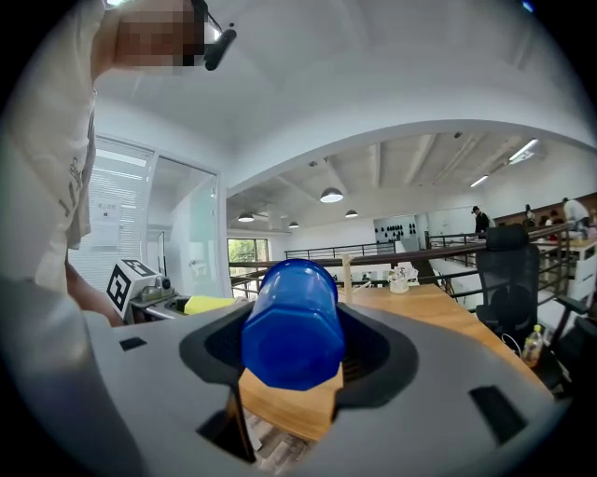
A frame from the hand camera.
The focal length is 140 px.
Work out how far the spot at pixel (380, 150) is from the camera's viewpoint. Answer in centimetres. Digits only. 341.2
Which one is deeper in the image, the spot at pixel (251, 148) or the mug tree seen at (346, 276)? spot at pixel (251, 148)
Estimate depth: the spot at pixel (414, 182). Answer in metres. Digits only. 4.945
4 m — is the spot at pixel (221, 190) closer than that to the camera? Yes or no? yes
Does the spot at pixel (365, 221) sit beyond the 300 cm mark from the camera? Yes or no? yes
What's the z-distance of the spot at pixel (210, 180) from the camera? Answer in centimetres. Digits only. 190.7
